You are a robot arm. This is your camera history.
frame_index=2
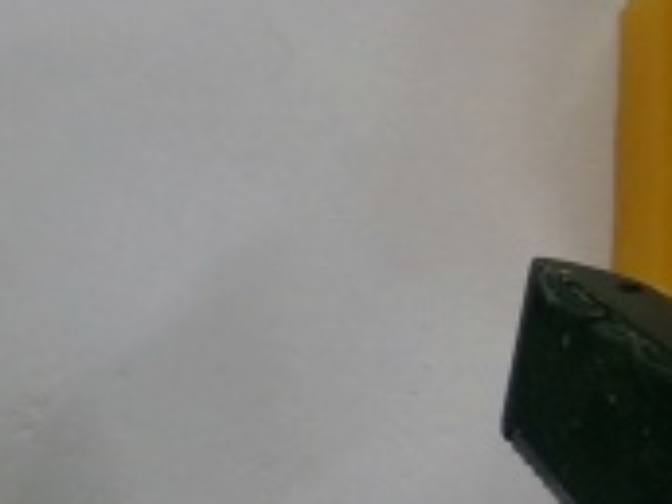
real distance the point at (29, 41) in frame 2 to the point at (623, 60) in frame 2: 5.9 inches
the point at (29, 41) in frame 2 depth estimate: 7.0 inches
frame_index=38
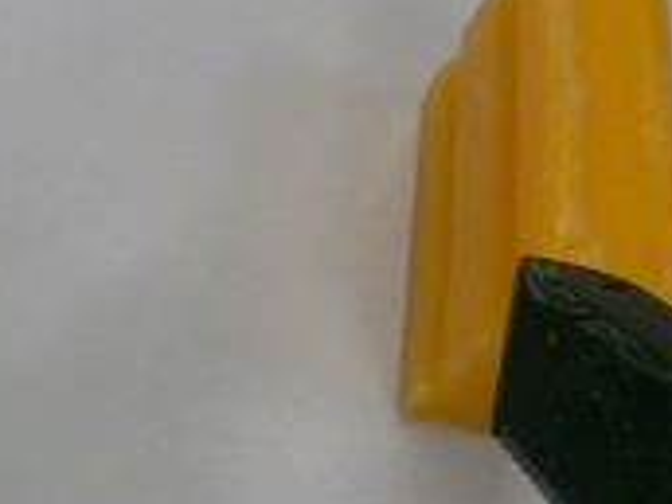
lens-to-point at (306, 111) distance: 10.0 inches
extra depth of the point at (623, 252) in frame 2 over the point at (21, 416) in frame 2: 2.7 inches
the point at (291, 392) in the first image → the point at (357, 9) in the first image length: 4.2 inches
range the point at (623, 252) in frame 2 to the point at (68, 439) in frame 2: 5.1 inches
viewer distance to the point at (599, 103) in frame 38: 7.2 inches
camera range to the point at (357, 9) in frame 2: 8.6 inches
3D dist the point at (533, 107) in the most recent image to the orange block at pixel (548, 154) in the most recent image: 0.6 inches
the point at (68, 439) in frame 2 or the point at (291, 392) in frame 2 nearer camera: the point at (68, 439) in frame 2
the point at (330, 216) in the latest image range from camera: 9.3 inches
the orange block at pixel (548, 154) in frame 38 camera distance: 6.9 inches
